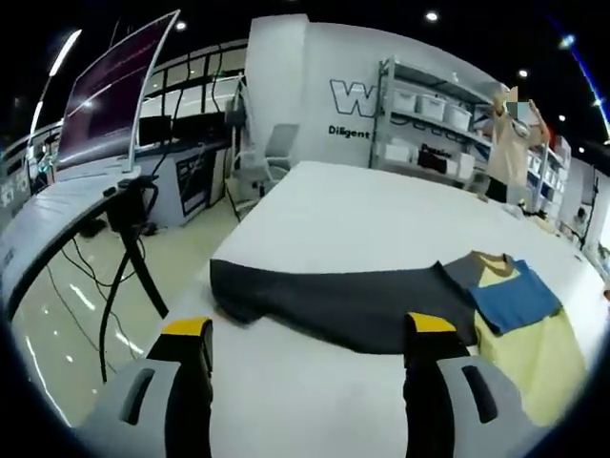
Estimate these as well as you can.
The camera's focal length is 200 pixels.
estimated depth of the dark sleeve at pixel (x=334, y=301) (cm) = 20.5
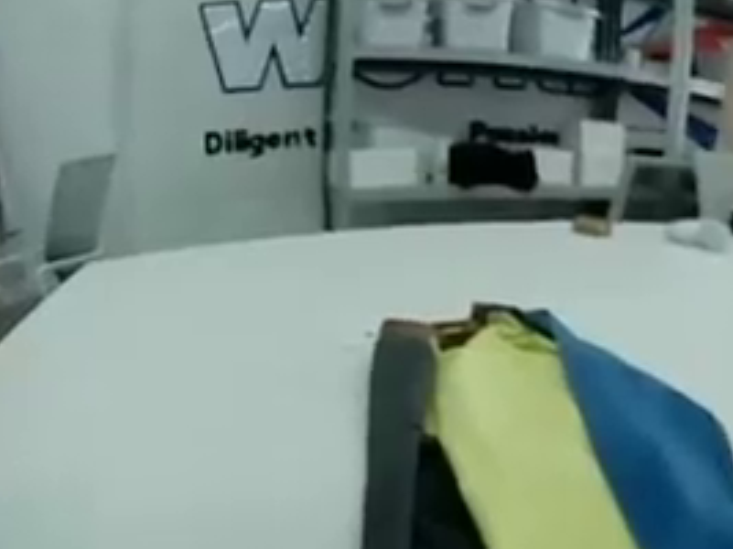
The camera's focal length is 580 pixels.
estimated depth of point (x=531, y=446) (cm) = 34.0
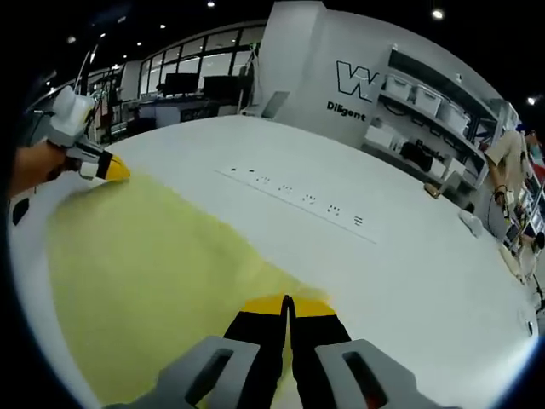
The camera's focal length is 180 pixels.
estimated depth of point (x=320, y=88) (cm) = 191.2
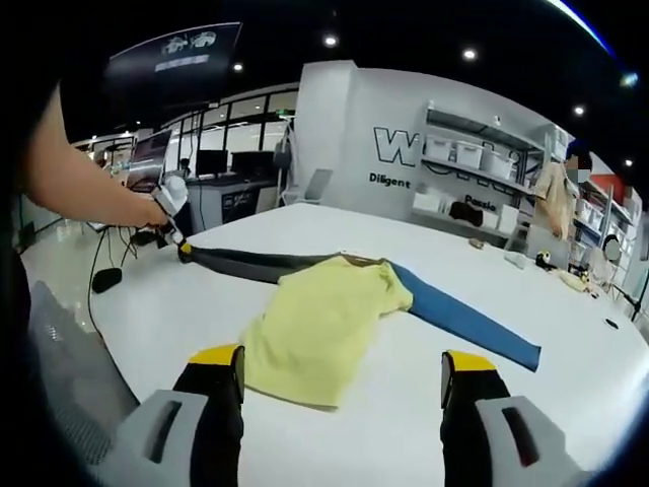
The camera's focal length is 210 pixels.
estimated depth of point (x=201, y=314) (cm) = 29.6
